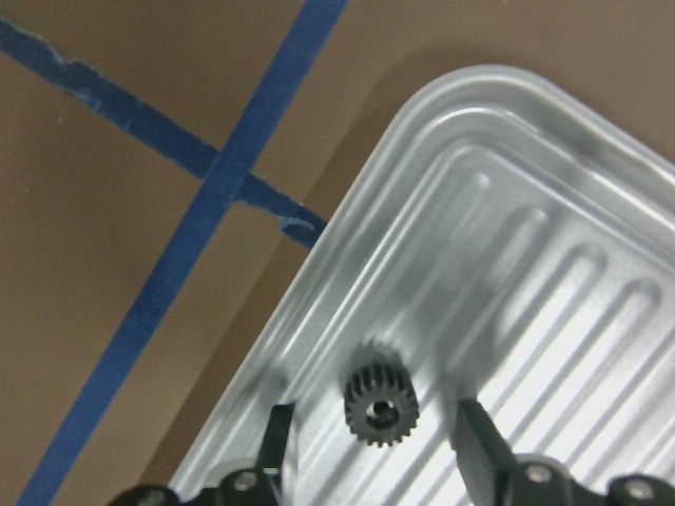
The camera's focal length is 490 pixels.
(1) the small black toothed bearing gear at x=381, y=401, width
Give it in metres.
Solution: 0.021 m
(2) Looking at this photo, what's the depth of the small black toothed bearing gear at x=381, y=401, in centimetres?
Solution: 14.2 cm
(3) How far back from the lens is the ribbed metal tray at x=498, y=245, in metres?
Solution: 0.144 m
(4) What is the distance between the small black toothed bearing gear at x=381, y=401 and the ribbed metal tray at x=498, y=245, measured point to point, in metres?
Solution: 0.057 m
